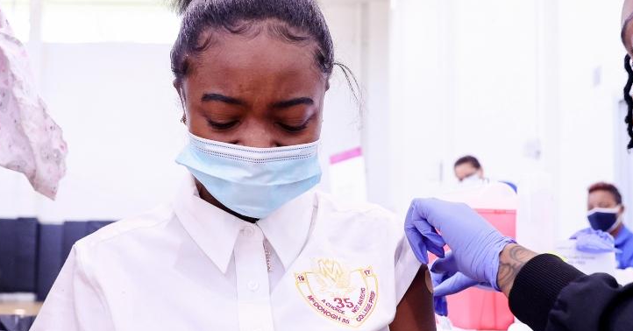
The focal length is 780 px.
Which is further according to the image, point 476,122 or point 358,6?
point 358,6

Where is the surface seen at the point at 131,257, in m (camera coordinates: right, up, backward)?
(-0.27, -0.13, -1.12)

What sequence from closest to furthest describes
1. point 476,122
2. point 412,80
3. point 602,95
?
point 602,95 → point 476,122 → point 412,80

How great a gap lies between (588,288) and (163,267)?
0.57m

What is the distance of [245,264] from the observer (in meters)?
1.12

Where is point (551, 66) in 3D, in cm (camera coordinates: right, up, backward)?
(142, 60, -487)

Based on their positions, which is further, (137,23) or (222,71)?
(137,23)

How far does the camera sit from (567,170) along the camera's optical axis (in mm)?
4829

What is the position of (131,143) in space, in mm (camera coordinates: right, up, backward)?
(-2526, 304, -10492)

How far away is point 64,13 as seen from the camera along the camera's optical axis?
10653 millimetres

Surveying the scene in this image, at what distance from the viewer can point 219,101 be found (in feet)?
3.67

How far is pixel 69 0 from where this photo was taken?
10627 mm

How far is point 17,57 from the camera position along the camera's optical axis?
119 cm

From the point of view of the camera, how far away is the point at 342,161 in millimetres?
7050

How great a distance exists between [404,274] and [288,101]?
315 millimetres

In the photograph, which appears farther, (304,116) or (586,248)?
(586,248)

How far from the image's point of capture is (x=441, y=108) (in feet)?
24.2

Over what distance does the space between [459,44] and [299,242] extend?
5.85 meters

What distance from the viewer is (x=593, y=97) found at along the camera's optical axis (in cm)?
450

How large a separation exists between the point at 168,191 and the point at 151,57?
6.03 ft

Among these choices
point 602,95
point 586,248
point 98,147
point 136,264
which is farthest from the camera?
point 98,147

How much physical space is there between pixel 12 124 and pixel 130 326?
385 millimetres

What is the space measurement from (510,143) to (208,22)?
15.3 feet
